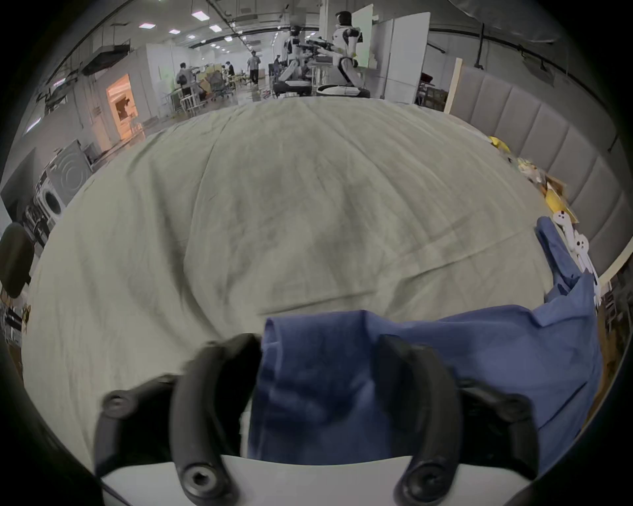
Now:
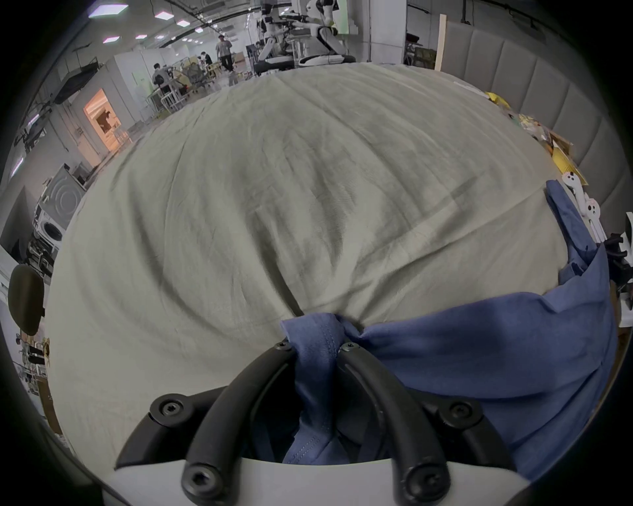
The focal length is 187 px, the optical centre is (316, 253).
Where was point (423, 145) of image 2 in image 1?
[431, 182]
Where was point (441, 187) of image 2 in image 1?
[444, 219]
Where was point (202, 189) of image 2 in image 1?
[235, 190]
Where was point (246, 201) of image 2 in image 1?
[281, 207]
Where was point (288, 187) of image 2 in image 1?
[320, 202]
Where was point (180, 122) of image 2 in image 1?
[206, 125]
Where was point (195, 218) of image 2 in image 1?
[228, 214]
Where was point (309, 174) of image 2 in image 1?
[337, 194]
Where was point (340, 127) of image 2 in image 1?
[363, 158]
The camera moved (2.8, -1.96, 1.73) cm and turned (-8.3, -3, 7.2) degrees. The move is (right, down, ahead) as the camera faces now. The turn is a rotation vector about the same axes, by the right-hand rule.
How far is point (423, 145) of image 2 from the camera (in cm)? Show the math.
Same point in image 1: (431, 182)
Lens distortion: too large to triangulate
Depth ≈ 17.1 cm
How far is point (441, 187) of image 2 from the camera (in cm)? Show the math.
Same point in image 1: (444, 219)
Lens distortion: too large to triangulate
Depth ≈ 14.1 cm
